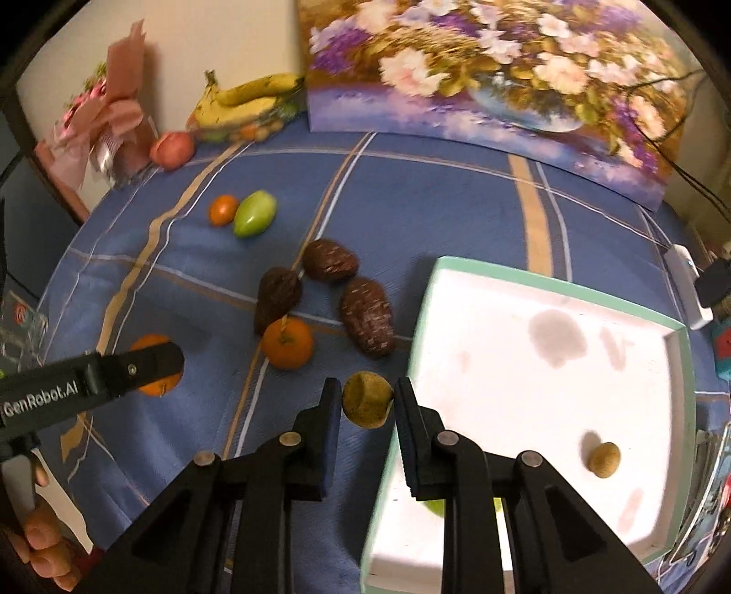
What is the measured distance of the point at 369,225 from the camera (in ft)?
0.809

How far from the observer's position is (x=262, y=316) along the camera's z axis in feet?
0.642

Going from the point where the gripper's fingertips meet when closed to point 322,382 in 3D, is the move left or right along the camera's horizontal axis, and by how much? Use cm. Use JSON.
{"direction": "left", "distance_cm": 3.0}

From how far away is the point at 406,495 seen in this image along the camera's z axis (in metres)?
0.147

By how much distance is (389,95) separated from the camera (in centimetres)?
28.9

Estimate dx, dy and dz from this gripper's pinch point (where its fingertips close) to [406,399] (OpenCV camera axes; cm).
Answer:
(1.4, -0.5, -3.1)

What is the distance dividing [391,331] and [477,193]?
183 mm

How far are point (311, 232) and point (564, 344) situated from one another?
24.0cm

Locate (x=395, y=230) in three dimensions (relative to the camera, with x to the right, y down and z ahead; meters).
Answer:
(0.028, -0.074, 0.241)

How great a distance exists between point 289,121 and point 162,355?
427 millimetres

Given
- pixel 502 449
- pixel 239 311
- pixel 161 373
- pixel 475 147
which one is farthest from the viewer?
pixel 475 147

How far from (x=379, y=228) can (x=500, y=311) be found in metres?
0.126

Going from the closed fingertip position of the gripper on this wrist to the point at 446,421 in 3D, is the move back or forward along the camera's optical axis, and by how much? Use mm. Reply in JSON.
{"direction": "forward", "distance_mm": 37}

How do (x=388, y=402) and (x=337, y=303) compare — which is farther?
(x=337, y=303)

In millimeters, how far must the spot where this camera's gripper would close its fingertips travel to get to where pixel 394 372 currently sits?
60

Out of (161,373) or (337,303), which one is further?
(337,303)

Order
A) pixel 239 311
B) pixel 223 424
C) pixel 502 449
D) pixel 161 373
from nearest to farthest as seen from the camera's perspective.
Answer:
pixel 161 373
pixel 502 449
pixel 223 424
pixel 239 311

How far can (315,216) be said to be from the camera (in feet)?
0.851

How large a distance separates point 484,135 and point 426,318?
0.964ft

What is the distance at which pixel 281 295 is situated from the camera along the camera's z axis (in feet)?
0.647

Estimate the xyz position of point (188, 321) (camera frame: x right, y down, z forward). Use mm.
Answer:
(-160, 8, 219)

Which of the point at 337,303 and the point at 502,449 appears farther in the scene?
the point at 337,303

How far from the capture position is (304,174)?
0.295m

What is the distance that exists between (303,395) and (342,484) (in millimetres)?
67

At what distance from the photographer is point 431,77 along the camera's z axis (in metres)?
0.255

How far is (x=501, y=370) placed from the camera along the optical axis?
17.7 cm

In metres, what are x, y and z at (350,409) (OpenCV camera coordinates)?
(-0.006, 0.042, 0.118)
